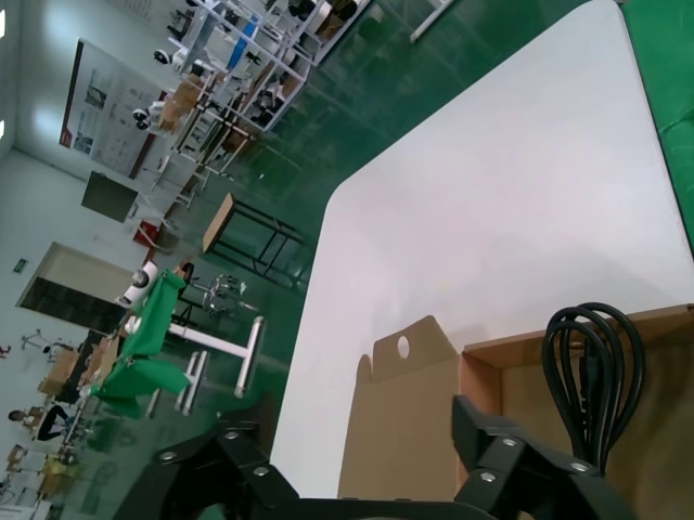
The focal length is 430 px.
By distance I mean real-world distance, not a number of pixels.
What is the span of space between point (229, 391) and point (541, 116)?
8.256 feet

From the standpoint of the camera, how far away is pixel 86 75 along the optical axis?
4353 mm

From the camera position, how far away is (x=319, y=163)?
9.866ft

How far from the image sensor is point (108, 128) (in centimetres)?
473.9

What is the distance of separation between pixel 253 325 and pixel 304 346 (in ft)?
6.694

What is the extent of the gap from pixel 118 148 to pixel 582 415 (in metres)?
5.566

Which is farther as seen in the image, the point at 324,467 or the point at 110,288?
the point at 110,288

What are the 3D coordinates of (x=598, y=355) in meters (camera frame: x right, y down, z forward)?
(0.174, 0.068, 0.289)

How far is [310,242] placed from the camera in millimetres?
2571

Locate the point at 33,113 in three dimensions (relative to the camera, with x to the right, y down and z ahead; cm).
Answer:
(-353.5, -164.2, 477.9)

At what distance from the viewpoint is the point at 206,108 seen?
399.6cm

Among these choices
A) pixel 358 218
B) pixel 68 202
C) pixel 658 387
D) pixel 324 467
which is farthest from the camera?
pixel 68 202

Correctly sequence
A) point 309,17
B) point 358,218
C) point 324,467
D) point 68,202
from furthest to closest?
point 68,202
point 309,17
point 358,218
point 324,467

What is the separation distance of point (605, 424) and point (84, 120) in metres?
5.633

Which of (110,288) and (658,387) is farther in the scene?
(110,288)

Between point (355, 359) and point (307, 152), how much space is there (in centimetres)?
294.9

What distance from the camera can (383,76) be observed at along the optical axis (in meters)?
2.731

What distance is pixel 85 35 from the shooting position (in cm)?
415.9

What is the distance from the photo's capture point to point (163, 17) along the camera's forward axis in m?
4.004

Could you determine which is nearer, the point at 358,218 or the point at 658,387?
the point at 658,387

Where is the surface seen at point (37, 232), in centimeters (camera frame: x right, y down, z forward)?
(-364.1, -29.9, 499.5)

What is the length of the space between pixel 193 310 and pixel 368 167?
3.328 metres

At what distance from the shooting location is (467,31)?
2118 millimetres
